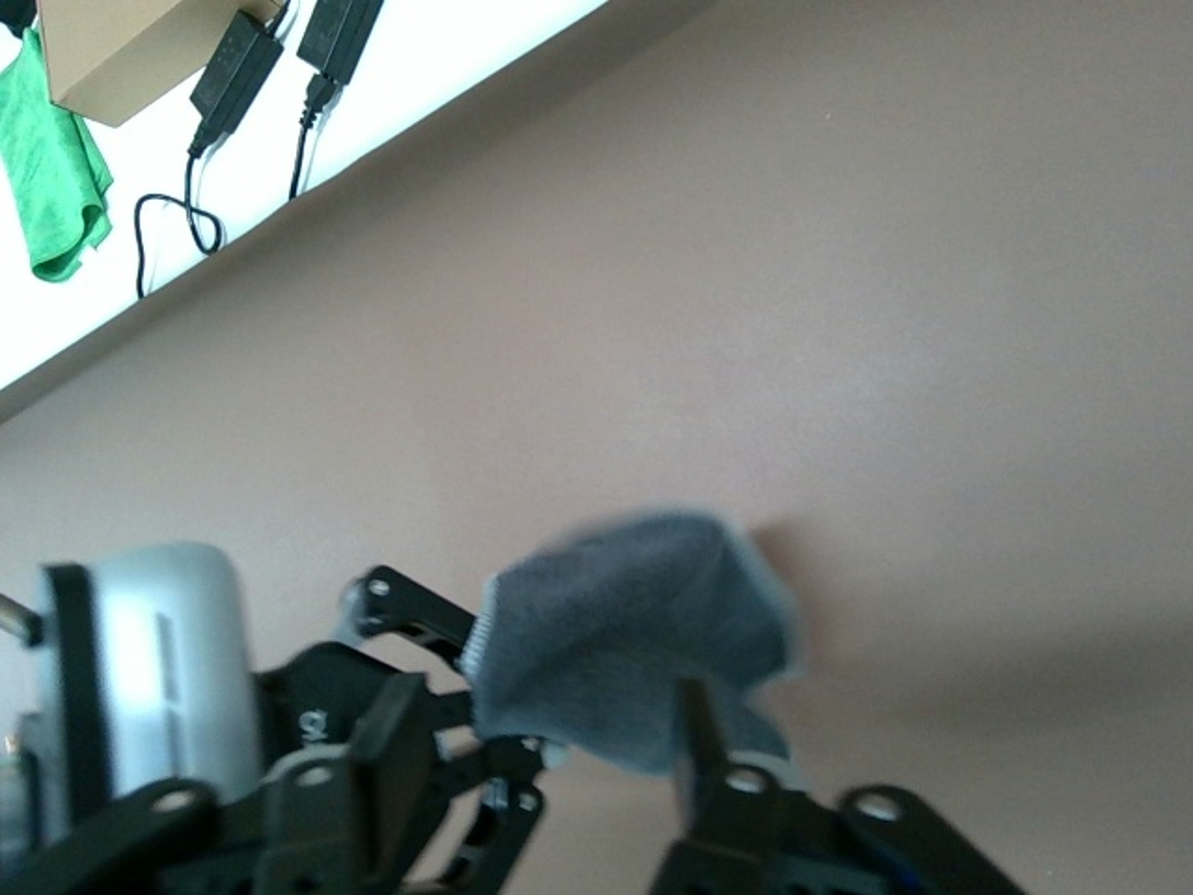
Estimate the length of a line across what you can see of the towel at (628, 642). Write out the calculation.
Actual size ~ 7.1 cm
Opposite edges: (624, 521), (634, 770)
Size in pixels = sqrt((634 - 624)**2 + (770 - 521)**2) = 249 px
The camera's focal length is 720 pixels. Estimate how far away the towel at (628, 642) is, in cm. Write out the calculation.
Depth = focal length * actual size / size in pixels = 720 * 7.1 / 249 = 20.5 cm
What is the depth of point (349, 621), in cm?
25.3
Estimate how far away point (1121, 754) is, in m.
0.392
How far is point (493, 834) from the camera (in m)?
0.226
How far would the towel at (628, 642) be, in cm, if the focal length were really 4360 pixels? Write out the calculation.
Depth = focal length * actual size / size in pixels = 4360 * 7.1 / 249 = 124.3 cm
